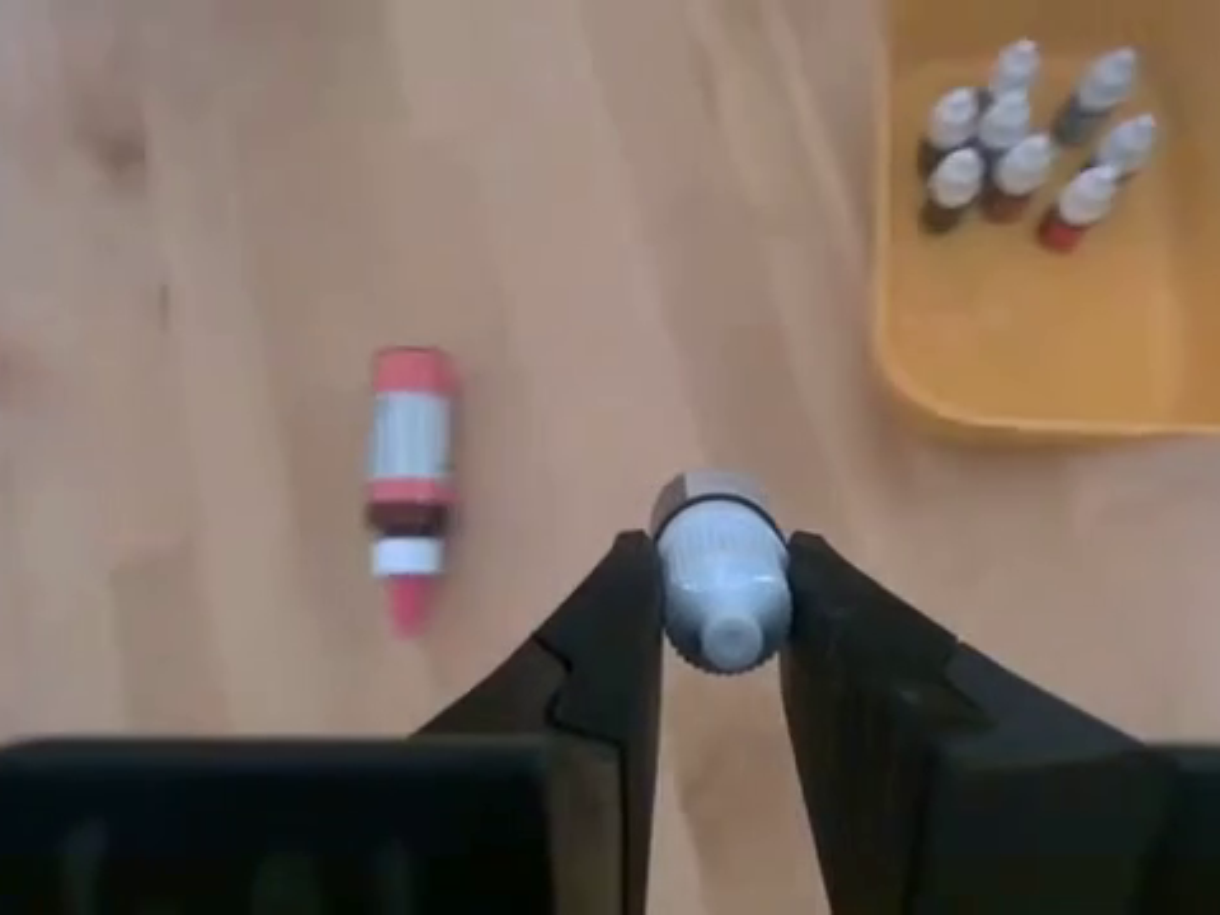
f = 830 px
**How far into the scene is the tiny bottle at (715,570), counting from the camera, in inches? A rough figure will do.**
About 4 inches.

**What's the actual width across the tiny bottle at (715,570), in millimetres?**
About 14 millimetres.

